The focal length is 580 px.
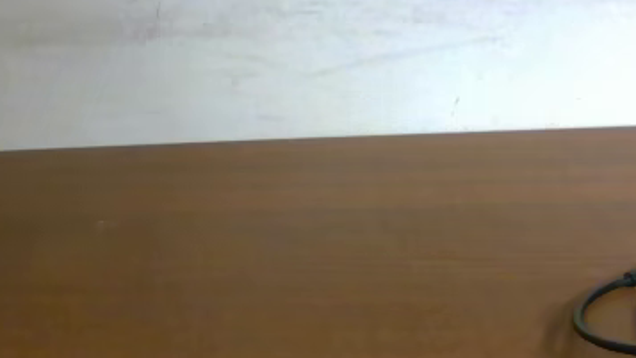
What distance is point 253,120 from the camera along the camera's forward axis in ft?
2.078

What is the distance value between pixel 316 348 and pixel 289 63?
338 millimetres

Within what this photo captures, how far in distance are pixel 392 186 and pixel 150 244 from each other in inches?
8.79

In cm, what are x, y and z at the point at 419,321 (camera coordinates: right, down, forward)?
(6.3, 9.1, 37.3)

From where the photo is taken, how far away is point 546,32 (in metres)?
0.598

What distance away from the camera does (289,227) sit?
479mm

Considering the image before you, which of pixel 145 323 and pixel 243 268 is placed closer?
pixel 145 323

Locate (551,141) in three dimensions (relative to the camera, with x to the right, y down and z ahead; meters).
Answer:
(0.226, -0.035, 0.613)

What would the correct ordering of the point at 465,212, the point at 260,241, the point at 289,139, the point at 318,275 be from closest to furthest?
the point at 318,275 → the point at 260,241 → the point at 465,212 → the point at 289,139

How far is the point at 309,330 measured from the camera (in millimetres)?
366

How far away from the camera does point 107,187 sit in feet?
1.809

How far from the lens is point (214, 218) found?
1.619 ft

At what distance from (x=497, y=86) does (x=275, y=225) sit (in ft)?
0.939

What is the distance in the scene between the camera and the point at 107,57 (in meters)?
0.596

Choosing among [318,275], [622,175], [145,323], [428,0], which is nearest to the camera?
[145,323]

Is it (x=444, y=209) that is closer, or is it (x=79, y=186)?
(x=444, y=209)

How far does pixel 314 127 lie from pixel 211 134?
11.4cm

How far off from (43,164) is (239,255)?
0.983ft

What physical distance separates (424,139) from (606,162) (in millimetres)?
164

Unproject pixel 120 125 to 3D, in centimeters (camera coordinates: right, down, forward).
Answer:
(-22.2, -6.0, 63.1)

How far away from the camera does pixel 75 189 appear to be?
0.549m

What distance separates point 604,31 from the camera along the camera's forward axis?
0.599m

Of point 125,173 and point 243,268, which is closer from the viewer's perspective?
point 243,268
